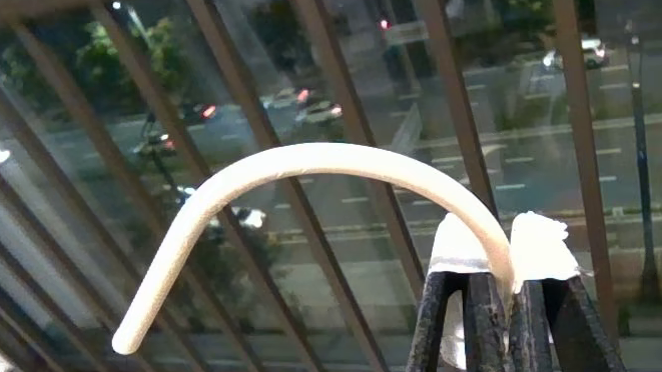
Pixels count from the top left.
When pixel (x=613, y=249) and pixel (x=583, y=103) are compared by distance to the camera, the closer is pixel (x=583, y=103).
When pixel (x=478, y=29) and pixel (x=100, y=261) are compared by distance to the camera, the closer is pixel (x=478, y=29).
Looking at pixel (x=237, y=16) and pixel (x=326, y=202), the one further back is pixel (x=326, y=202).
